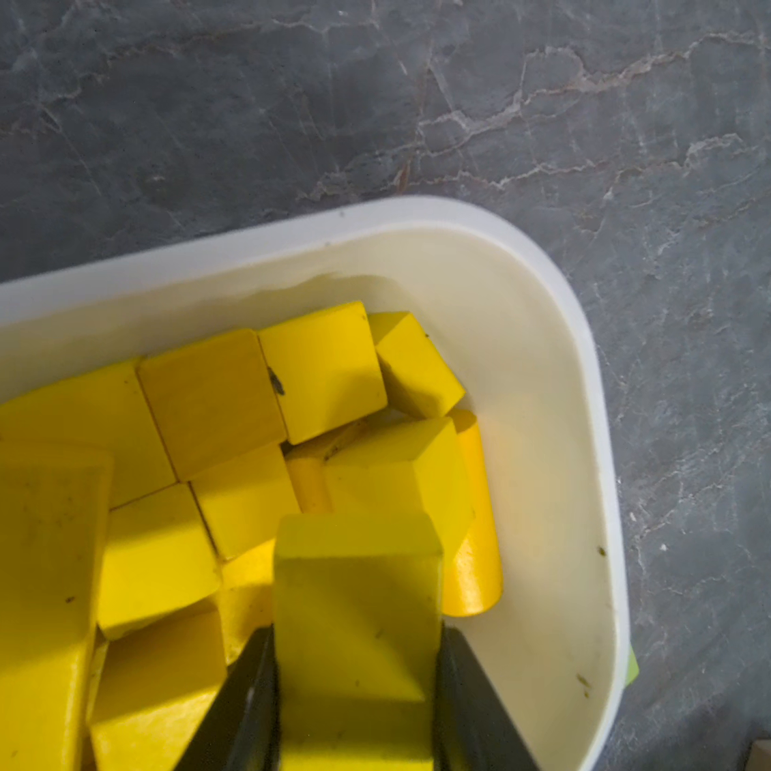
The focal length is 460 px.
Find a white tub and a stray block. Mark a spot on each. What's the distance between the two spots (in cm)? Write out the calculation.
White tub: pixel (477, 280), depth ≈ 11.1 cm
Stray block: pixel (208, 390), depth ≈ 11.4 cm
Offset in the image plane ≈ 7.1 cm
Depth offset = 11.4 - 11.1 = 0.3 cm
Total distance = √(offset in the image plane² + depth offset²) = √(7.1² + 0.3²) = 7.1 cm
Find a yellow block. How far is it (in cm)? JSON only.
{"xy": [17, 521], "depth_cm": 9.2}
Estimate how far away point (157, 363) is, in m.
0.110
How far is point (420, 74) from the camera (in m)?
0.155
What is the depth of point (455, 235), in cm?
9.6
